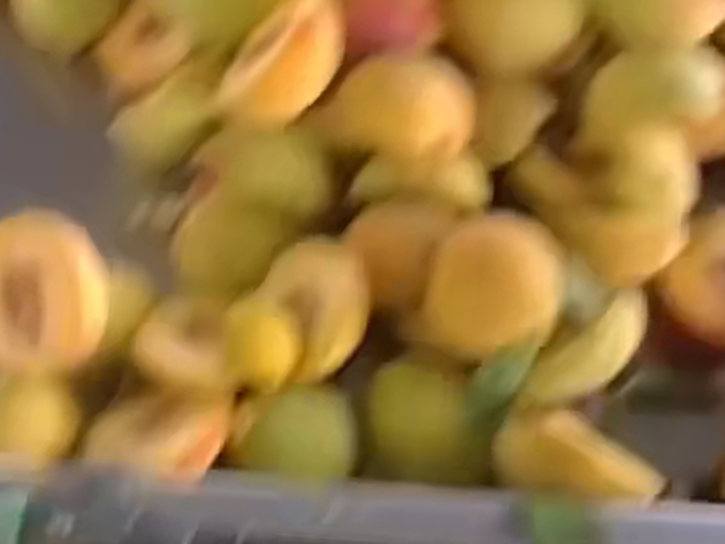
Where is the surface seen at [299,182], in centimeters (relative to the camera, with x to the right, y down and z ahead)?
(-2.9, -4.1, 53.2)

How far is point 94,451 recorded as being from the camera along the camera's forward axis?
469mm

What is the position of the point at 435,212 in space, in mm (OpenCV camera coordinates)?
(31, -26, 510)

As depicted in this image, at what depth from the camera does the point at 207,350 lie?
1.601ft

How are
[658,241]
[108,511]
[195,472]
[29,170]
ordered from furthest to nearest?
1. [29,170]
2. [658,241]
3. [195,472]
4. [108,511]

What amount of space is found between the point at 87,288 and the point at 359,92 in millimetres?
160

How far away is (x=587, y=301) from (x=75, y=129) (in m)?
0.287

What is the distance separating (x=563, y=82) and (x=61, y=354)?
27.8cm

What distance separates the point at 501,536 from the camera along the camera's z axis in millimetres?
444

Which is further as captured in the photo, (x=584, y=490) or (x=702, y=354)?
(x=702, y=354)

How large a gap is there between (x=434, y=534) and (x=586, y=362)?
3.92 inches

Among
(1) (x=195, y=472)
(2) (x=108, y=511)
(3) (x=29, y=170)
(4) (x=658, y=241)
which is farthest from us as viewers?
(3) (x=29, y=170)

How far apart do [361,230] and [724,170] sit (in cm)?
19.7

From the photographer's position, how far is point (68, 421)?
47.5 cm

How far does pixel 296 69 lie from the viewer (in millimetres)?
506

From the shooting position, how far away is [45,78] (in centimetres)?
61.5

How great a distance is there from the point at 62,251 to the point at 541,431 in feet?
0.664

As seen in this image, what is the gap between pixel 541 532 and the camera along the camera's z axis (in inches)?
17.46

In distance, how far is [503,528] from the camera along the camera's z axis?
0.443 meters

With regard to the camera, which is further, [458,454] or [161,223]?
[161,223]

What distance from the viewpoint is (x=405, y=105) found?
522 mm

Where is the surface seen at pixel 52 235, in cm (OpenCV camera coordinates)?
(-12.4, -1.4, 46.0)

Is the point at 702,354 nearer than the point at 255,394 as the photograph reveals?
No
